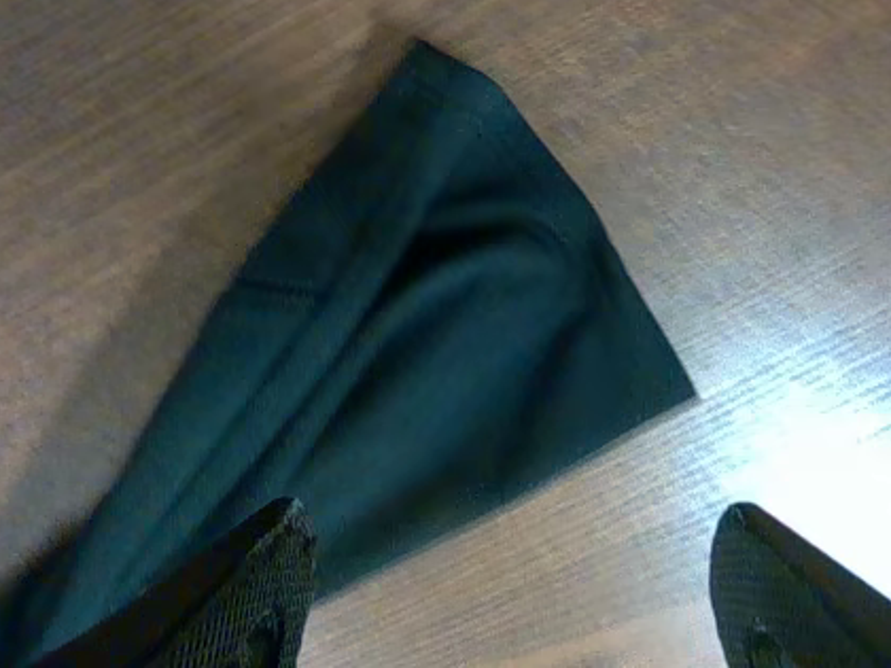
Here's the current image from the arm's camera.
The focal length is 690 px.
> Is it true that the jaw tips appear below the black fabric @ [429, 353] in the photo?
yes
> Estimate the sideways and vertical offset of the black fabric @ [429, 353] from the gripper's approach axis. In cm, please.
left 2 centimeters and down 2 centimeters
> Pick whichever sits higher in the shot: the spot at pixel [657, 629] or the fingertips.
the fingertips
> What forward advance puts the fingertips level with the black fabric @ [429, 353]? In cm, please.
approx. 9 centimeters
